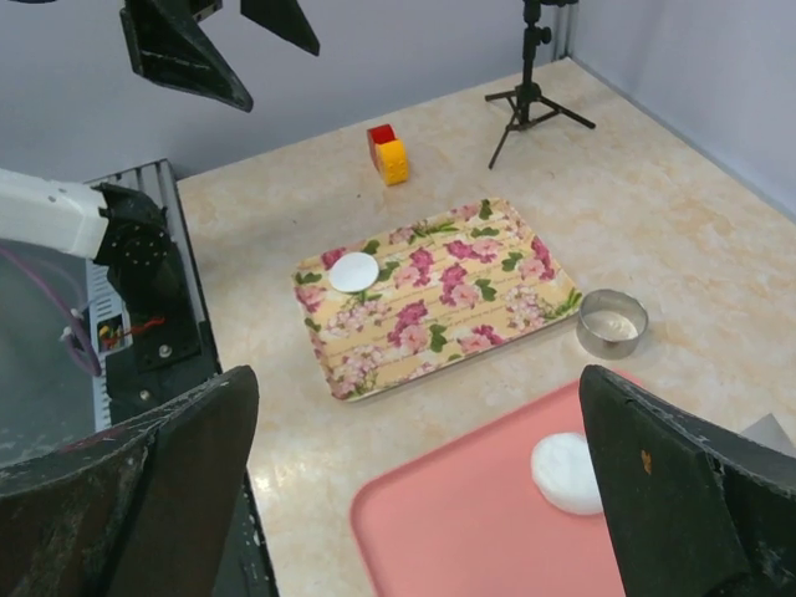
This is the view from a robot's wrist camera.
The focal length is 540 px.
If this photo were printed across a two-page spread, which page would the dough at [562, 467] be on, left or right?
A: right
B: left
A
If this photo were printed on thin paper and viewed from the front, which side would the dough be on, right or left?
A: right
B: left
A
